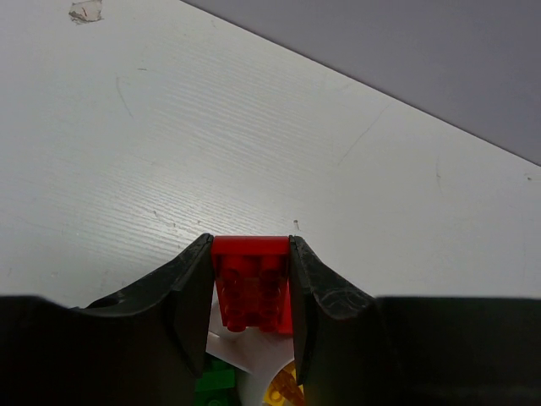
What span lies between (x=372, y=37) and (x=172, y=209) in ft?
0.79

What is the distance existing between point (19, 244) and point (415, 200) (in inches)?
14.17

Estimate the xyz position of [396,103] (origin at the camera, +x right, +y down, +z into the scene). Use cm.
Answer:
(14.4, -11.2, 36.0)

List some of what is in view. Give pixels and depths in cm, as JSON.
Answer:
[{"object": "red lego", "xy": [250, 284], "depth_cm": 14.2}]

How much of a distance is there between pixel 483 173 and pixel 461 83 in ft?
0.38

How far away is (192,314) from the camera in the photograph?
0.320 feet

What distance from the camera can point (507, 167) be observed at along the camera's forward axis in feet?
1.27

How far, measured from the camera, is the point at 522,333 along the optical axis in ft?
0.10

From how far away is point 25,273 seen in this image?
248 mm

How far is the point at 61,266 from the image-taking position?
255 millimetres

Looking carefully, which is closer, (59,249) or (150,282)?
(150,282)

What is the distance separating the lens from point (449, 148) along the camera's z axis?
36.8 cm

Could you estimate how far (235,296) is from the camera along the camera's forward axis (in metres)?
0.14

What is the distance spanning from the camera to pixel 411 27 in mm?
289

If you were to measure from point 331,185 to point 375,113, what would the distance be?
9.8 centimetres

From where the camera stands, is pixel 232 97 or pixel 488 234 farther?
pixel 488 234

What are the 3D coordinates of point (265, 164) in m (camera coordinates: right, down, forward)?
(0.001, -0.039, 0.311)

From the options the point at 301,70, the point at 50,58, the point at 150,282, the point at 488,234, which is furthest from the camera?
the point at 488,234
